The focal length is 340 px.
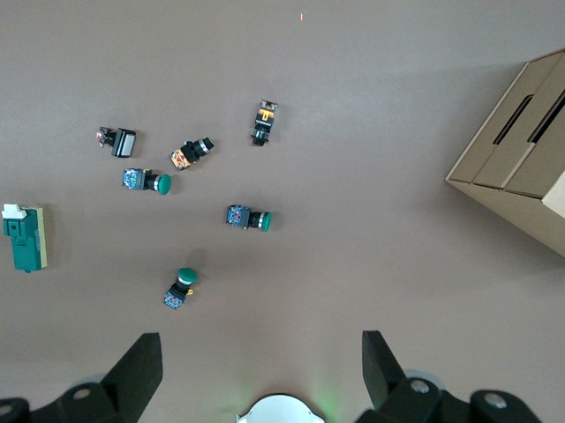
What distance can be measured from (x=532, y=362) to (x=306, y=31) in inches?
30.96

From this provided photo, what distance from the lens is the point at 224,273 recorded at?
673 mm

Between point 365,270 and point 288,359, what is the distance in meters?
0.25

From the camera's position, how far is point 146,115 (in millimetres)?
619

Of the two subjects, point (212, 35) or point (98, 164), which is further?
point (98, 164)

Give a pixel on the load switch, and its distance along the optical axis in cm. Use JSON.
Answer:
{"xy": [25, 238], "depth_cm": 62.7}

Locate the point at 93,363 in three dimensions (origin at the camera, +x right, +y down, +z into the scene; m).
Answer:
(-0.407, 0.321, 0.719)

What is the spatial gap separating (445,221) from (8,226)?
807 mm

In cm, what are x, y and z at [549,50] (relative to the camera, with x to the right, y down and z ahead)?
(45.5, -27.9, 58.2)

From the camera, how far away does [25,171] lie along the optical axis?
644mm

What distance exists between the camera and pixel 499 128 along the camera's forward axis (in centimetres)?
55.1

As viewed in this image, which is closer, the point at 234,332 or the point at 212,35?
the point at 212,35

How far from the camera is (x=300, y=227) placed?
0.65m

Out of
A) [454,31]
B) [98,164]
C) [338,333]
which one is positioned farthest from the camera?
[338,333]

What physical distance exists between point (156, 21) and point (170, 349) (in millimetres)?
630

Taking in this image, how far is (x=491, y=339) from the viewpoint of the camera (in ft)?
2.25

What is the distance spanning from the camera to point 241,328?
695mm

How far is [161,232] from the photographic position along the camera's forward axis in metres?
0.66
